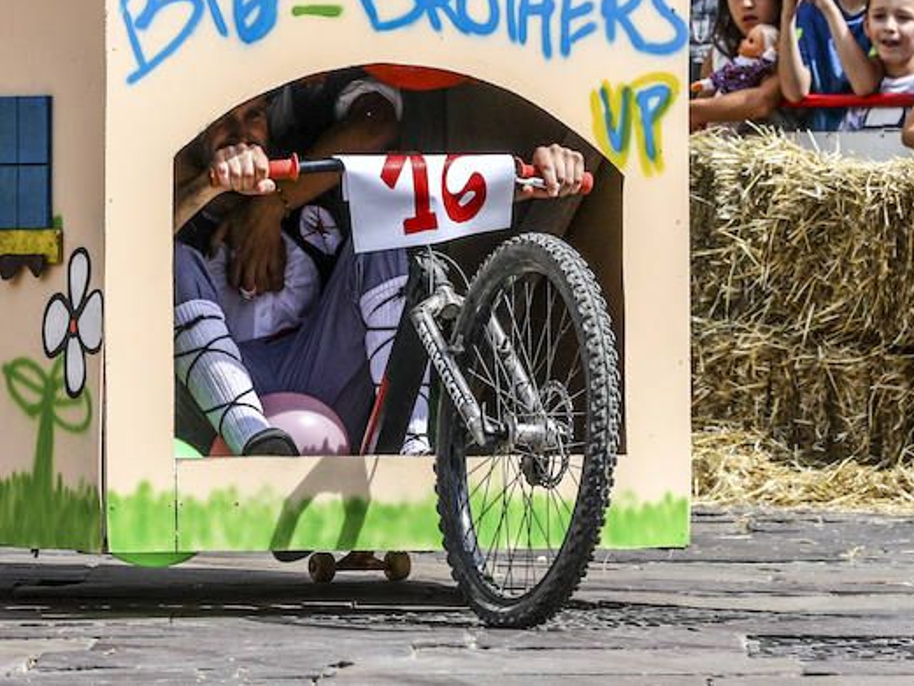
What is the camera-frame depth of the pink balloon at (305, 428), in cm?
1549.2
